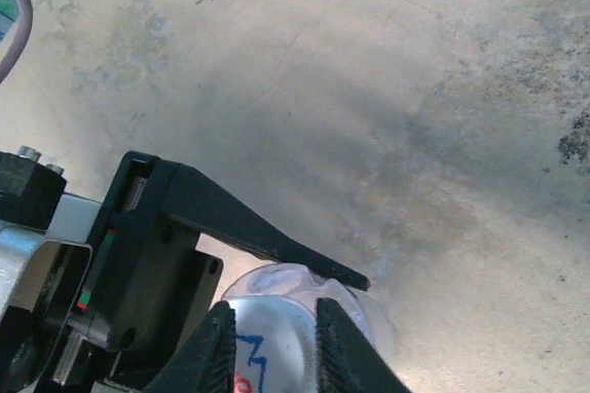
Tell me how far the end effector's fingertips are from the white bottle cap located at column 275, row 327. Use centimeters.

0.9 centimeters

